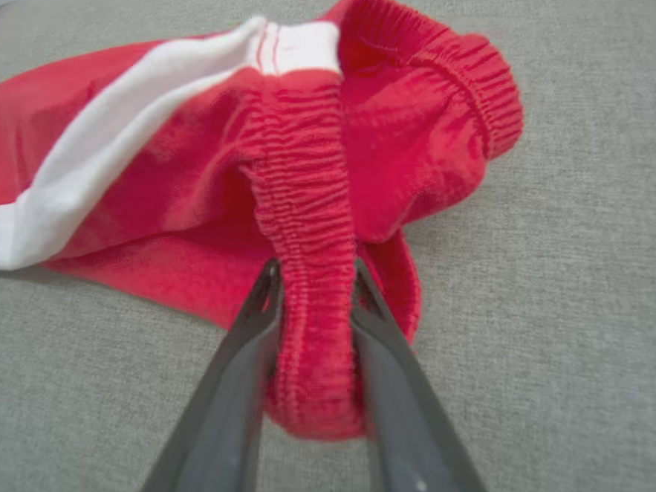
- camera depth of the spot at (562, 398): 0.12 metres.
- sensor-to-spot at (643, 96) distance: 0.16 metres.
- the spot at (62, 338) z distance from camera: 0.15 metres.
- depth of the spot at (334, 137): 0.08 metres.
